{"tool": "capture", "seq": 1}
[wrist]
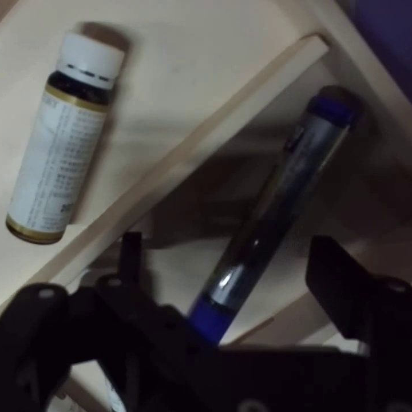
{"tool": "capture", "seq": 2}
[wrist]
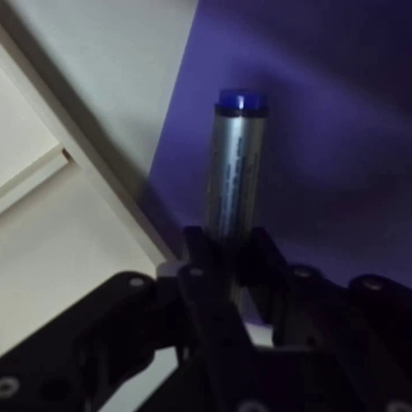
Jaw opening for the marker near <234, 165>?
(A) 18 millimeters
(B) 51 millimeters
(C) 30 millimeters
A
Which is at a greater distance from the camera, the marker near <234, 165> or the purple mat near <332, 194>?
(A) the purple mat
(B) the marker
A
